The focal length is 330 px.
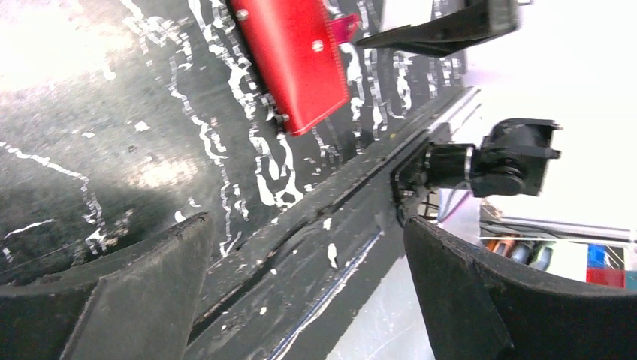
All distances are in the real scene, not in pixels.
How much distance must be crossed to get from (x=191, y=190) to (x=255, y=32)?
4.38 inches

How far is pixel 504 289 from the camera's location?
73 millimetres

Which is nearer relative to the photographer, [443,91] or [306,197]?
[306,197]

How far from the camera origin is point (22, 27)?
0.137m

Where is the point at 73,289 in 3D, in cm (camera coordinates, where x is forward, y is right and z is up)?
(6.4, -4.8, -2.1)

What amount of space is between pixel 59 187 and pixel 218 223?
9.0 centimetres

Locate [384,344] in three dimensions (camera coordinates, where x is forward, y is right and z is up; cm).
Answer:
(39.9, 8.9, -20.0)

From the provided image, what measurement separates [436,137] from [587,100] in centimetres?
29.4

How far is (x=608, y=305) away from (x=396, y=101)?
1.227ft

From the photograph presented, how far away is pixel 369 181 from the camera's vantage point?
1.194ft

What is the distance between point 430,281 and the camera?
11.9 cm

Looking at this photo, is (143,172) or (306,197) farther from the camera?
(306,197)

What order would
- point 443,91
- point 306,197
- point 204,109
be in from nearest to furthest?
point 204,109 → point 306,197 → point 443,91

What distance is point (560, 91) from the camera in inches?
22.10

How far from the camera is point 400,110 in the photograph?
0.403m

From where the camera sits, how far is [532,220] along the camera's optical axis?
2.202 feet

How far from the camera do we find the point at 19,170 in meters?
0.138
